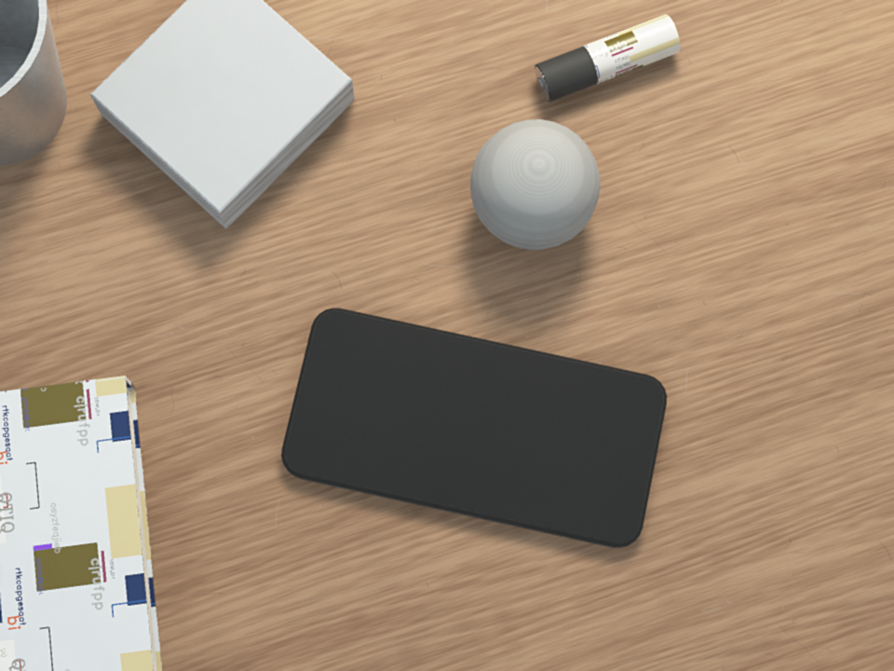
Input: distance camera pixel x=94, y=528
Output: 71.0 centimetres
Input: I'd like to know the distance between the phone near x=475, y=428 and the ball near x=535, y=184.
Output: 10.9 centimetres
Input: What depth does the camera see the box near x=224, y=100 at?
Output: 74.8 centimetres
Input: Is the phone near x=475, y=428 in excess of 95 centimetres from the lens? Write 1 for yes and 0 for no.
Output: 0
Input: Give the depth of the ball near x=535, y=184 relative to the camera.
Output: 71.2 centimetres
